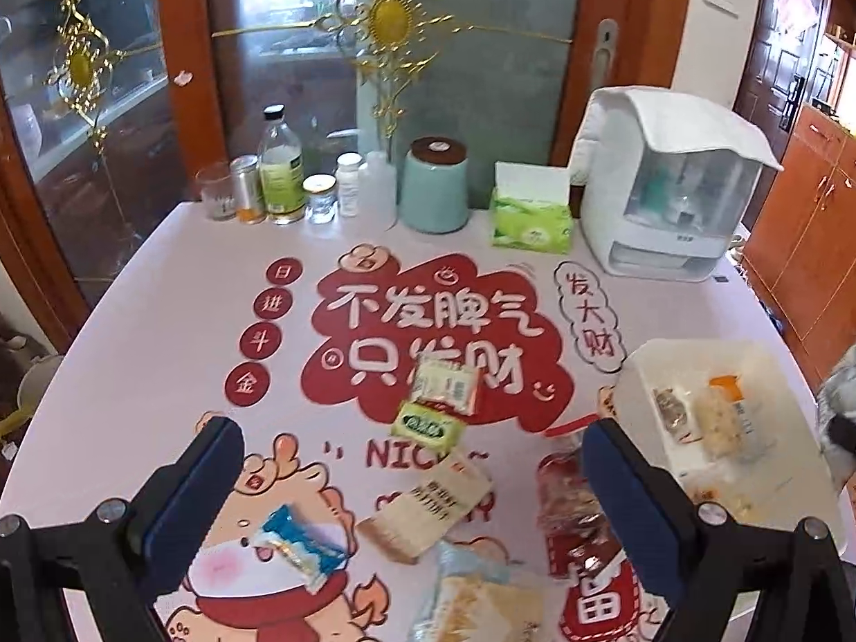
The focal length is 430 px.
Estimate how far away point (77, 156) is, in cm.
72.5
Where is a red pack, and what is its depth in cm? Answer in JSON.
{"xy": [563, 493], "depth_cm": 36.5}
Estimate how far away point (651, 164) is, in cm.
49.8
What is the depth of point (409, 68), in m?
0.615
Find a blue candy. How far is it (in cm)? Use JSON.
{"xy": [304, 548], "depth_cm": 32.0}
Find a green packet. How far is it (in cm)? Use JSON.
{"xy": [426, 425], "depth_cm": 42.5}
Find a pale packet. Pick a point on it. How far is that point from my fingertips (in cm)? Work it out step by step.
Where the fingertips would meet: at (406, 415), depth ≈ 13.1 cm
Pale packet: at (447, 386), depth ≈ 46.4 cm
Forward = object depth − fingertip depth = 46.4 − 13.1 = 33.3 cm
Right of the fingertips ≈ 4.5 cm
Down from the fingertips ≈ 5.6 cm
Straight-line distance = √(forward² + right² + down²) = √(33.3² + 4.5² + 5.6²) = 34.1 cm
